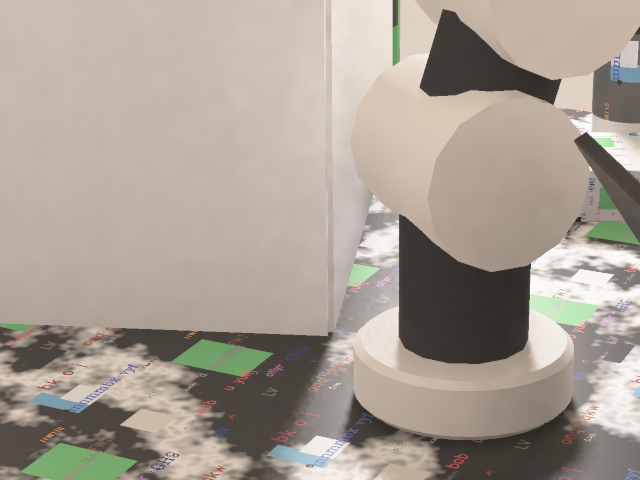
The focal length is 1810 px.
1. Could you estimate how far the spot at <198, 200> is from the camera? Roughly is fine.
Approximately 1.09 m.
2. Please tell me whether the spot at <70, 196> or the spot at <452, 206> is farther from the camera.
The spot at <70, 196>.
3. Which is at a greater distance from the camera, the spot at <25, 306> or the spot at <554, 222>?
The spot at <25, 306>.
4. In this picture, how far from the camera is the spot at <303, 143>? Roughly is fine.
Approximately 1.06 m.
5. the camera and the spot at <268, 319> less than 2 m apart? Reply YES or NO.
YES.
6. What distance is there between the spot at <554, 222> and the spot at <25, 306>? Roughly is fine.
Approximately 0.36 m.
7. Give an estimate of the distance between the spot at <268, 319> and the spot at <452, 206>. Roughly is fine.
Approximately 0.22 m.
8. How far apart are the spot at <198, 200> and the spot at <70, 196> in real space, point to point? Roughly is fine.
Approximately 0.08 m.
